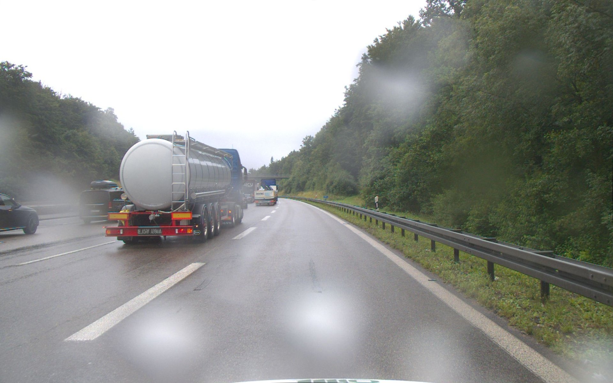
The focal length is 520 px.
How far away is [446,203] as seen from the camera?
29860mm

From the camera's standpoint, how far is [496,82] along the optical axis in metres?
20.9

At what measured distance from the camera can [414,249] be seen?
495 inches

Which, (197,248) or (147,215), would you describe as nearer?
(197,248)

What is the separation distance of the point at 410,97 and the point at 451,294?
39.7 metres

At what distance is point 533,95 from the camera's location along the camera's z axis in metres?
17.2

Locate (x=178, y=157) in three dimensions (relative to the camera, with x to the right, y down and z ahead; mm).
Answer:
(-3771, -830, 14654)

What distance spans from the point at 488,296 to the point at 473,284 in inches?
32.9

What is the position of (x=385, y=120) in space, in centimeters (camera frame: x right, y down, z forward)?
(721, -631, 5023)

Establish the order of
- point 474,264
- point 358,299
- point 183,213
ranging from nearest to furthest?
point 358,299, point 474,264, point 183,213

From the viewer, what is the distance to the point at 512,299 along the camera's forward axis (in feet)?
23.0

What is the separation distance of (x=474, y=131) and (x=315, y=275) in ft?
47.1

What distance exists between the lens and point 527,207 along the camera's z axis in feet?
58.5

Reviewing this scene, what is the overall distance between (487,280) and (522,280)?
0.58 meters

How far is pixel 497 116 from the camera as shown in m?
20.7

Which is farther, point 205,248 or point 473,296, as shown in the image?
point 205,248

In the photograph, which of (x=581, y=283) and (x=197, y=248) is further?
(x=197, y=248)

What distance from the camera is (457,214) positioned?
87.9 ft

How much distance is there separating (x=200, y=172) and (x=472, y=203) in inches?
638

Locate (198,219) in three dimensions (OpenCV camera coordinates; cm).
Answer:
(-319, 82, 1450)

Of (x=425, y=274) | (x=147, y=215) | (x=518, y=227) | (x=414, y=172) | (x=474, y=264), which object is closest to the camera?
(x=425, y=274)

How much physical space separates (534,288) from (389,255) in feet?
17.3

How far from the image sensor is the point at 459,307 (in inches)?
270
